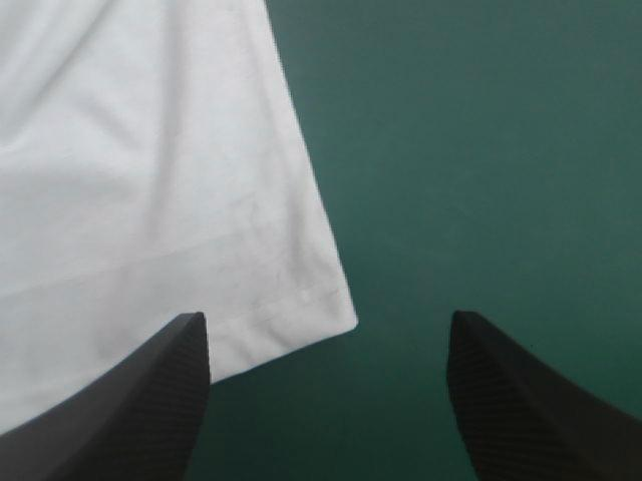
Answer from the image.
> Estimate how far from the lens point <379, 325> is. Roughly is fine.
21 cm
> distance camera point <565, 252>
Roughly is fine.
22 cm
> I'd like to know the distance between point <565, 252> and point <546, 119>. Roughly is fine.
6 cm
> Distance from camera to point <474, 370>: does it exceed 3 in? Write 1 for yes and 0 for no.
1
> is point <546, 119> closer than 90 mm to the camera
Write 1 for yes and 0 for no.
0
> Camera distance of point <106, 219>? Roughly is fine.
19 cm
